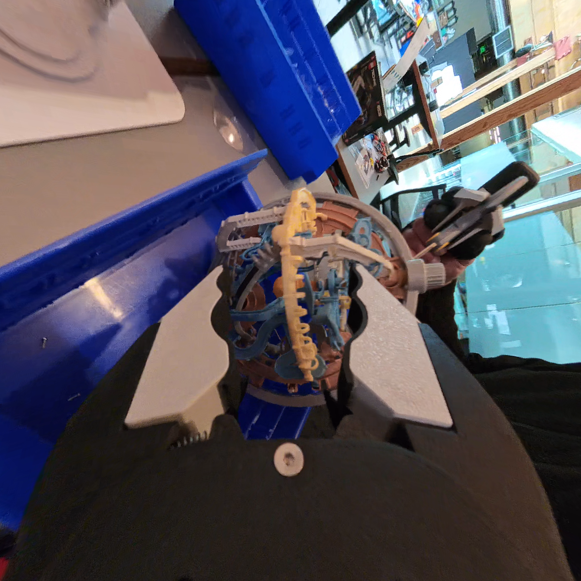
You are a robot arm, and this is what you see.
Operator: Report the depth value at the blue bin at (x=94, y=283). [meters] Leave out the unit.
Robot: 0.206
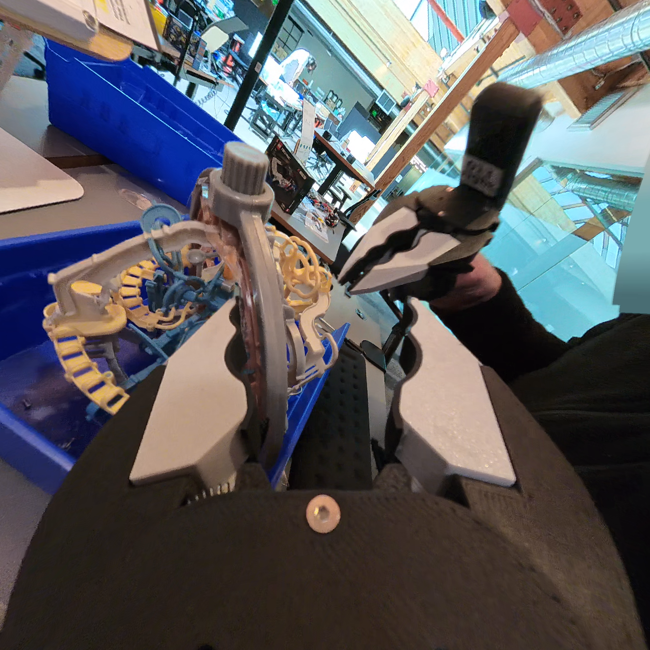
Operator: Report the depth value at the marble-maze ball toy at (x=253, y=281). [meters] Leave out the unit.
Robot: 0.119
